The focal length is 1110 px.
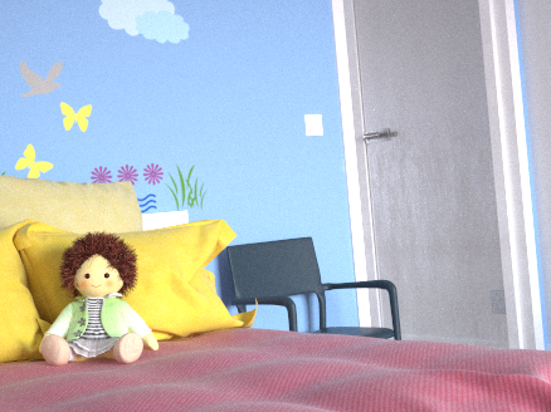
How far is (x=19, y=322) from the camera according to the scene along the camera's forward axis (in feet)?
9.12

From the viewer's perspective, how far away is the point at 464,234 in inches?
200

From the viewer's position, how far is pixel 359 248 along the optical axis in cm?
429

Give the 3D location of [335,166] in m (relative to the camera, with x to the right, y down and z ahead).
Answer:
(0.23, -0.15, 4.25)

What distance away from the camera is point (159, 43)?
151 inches

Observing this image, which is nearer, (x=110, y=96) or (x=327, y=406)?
(x=327, y=406)

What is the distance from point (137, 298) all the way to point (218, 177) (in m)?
1.09

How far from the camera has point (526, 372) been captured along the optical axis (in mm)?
2023

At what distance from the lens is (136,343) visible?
2.66 metres

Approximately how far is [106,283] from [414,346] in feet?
2.60

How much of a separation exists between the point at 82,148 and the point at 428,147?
2.08 meters

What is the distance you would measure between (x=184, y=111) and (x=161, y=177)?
25 cm

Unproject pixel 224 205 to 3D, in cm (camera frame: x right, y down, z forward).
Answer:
(-18, 0, 395)

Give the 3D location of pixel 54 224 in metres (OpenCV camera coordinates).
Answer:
(-0.62, 0.05, 3.18)

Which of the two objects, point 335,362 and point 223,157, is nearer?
point 335,362

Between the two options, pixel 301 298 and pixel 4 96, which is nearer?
pixel 4 96

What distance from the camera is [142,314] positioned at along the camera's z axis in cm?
290

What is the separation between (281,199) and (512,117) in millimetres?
1319

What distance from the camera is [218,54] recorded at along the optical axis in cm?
397

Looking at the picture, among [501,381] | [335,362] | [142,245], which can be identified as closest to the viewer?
[501,381]

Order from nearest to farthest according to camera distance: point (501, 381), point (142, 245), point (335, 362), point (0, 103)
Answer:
point (501, 381), point (335, 362), point (142, 245), point (0, 103)

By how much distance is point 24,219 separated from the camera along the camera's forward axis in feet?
10.3

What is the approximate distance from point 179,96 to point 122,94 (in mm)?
217
